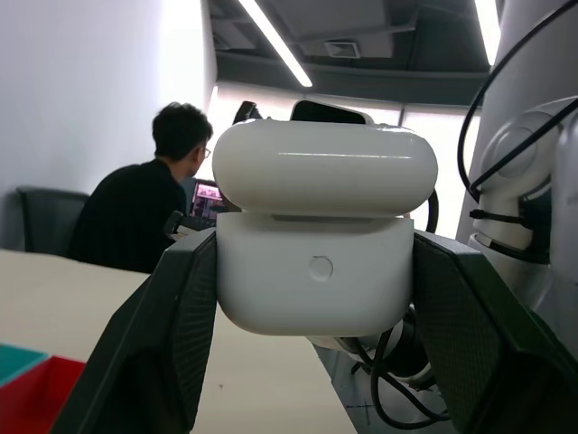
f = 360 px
In the real scene, the spot at pixel (57,367) and the white case at (319,238) are separated by 12 in, point to point.
In the real scene, the spot at pixel (498,140) and the spot at pixel (553,134) are separated by 2 in, point to point.
In the real scene, the spot at pixel (296,193) and the spot at pixel (499,170) are separated by 10 in, point to point.
By my estimate, the spot at pixel (499,170) is 11 in from the camera.
In terms of distance to the camera, between the white case at (319,238) and the spot at pixel (553,134) the larger belongs to the spot at pixel (553,134).
The camera's distance to the spot at pixel (296,193) comes out to 3 in.
